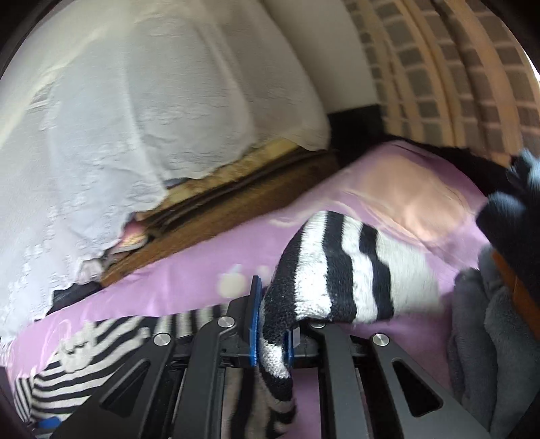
<question>I want to know how far the spot at (x=162, y=233) is from the camera. [cm] No need to be exact. Number only.</question>
<answer>44</answer>
<question>Give me the difference in range between the spot at (x=164, y=72) and the spot at (x=386, y=345), the first being farther. [cm] No need to be exact. Number only.</question>
<answer>26</answer>
<question>Which has the larger depth value, the spot at (x=111, y=231) or the spot at (x=270, y=237)?</question>
<answer>spot at (x=111, y=231)</answer>
<question>Distance of the spot at (x=302, y=284) from the lens in cm? No need to be exact. Number only.</question>
<answer>9</answer>
<question>need distance the spot at (x=162, y=233) to the spot at (x=222, y=138)
[cm] No need to be exact. Number only.</question>
<answer>26</answer>
<question>In three-dimensional space, how far apart are the spot at (x=270, y=237) and the spot at (x=164, y=72) in cm? No need to be exact. Number only.</question>
<answer>44</answer>
